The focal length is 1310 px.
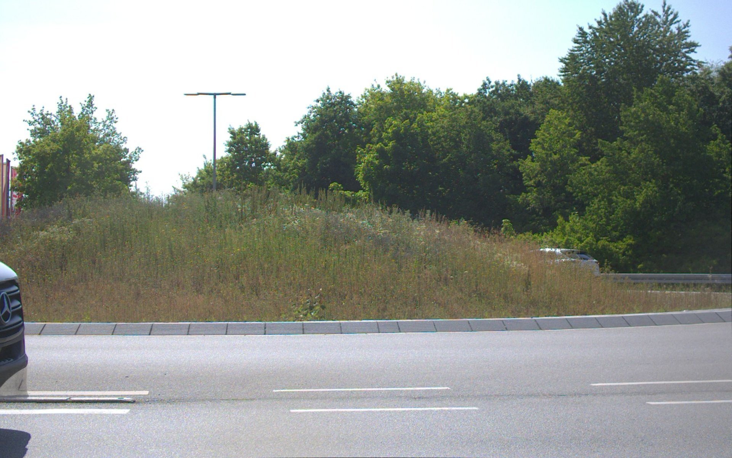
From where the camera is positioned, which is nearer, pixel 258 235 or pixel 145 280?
pixel 145 280

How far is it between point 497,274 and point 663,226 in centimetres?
2985

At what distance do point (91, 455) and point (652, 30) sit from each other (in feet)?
221

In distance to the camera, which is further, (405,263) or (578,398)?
(405,263)

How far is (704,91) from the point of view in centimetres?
6770

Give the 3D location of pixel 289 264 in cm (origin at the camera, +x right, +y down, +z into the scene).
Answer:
(-142, 76, 2486)

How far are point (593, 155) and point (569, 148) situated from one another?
1436 millimetres

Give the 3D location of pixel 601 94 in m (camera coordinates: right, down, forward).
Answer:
(13.31, -7.23, 73.01)

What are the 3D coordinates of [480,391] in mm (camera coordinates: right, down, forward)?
(1051, 1481, 11690)

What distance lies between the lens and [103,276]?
1019 inches

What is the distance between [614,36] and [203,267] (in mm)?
54283

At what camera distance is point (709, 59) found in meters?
75.2

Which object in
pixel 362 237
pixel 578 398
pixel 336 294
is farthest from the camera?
pixel 362 237

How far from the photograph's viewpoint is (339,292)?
929 inches

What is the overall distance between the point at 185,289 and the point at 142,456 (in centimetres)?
1573

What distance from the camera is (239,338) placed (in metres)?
17.2

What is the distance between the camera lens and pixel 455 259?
25.5 metres

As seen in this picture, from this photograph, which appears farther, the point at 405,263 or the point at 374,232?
the point at 374,232

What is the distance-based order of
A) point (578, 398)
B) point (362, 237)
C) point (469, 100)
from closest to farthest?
point (578, 398) < point (362, 237) < point (469, 100)

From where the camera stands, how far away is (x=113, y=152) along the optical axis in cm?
7876

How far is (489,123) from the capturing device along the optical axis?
238 feet

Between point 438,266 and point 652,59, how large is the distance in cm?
4940

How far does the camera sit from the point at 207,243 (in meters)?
26.7
